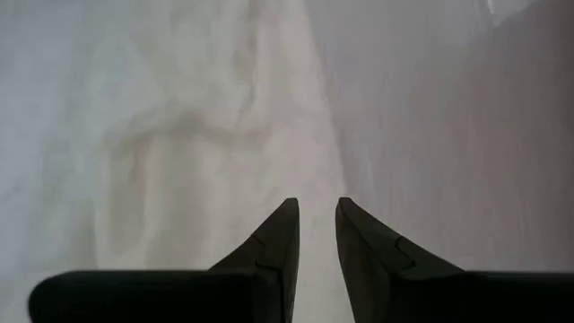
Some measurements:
- Could you estimate how far the point at x=97, y=140 is from the camera?
- Looks like 17.6 cm.
- Under 10 cm from the camera, the point at x=372, y=235?
- yes
- Give me the depth of the point at x=263, y=216.
- Roughly 18.9 cm.
- The point at x=293, y=213 vs the point at x=390, y=261: is the first one nearer the camera?
- no
